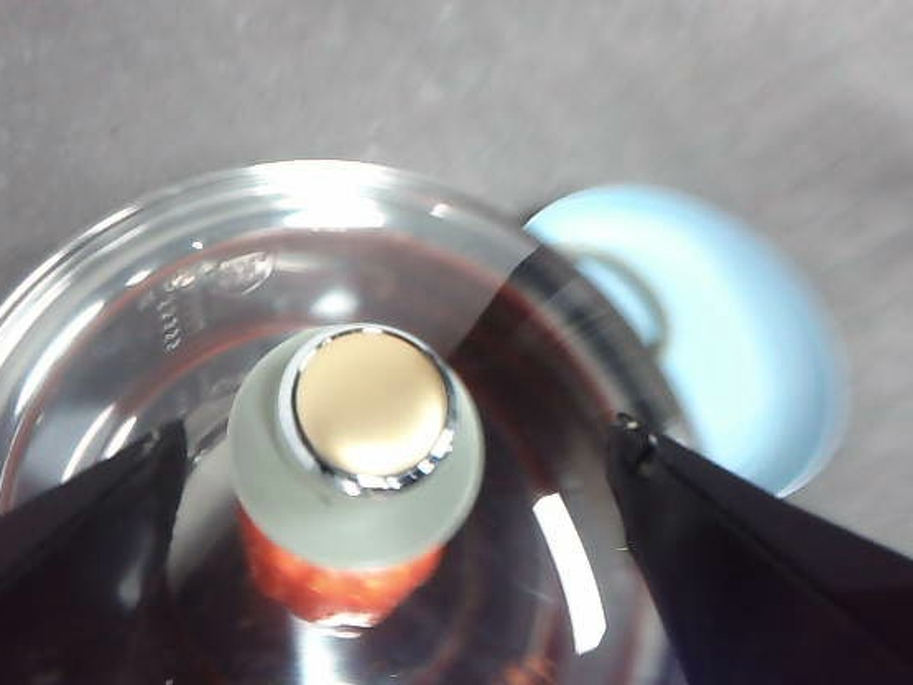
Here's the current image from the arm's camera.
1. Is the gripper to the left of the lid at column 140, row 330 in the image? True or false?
False.
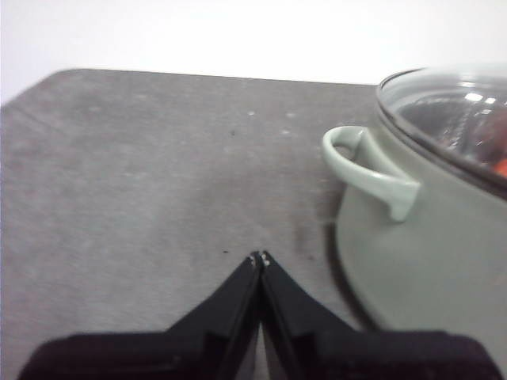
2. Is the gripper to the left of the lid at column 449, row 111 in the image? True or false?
True.
